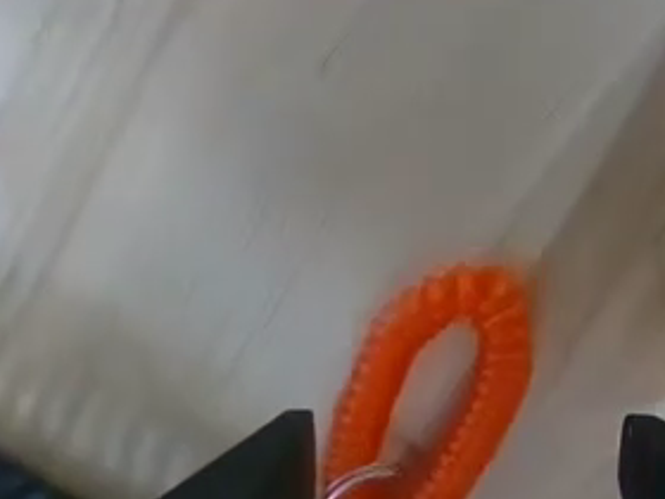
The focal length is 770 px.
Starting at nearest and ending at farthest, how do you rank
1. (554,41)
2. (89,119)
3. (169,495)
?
(169,495) < (554,41) < (89,119)

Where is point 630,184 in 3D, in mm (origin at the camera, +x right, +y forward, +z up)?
(51, 130, 11)

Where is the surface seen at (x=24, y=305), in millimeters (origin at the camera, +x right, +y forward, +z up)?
(-63, 162, -12)

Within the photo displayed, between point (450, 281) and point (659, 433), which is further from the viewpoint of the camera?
point (450, 281)

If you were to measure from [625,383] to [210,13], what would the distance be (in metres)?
0.100

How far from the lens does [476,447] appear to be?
0.139 m

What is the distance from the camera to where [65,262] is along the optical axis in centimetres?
15.8

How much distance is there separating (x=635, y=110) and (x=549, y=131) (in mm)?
14

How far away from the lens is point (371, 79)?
13.6 cm

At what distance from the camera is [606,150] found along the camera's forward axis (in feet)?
0.427

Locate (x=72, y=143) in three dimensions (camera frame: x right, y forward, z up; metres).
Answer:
(-0.049, 0.152, 0.020)

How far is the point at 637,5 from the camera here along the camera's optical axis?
0.124m

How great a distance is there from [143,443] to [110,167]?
0.058m

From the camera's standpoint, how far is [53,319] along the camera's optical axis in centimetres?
16.1

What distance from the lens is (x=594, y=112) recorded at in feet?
0.424

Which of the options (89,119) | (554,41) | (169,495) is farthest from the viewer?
(89,119)

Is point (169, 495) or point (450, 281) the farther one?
point (450, 281)

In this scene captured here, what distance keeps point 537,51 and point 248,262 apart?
0.065 metres

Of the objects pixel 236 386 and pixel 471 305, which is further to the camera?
pixel 236 386

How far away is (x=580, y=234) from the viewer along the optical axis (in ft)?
0.439

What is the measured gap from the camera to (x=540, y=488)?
146 millimetres

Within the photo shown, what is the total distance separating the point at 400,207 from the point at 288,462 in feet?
0.207

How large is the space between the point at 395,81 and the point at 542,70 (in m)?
0.025
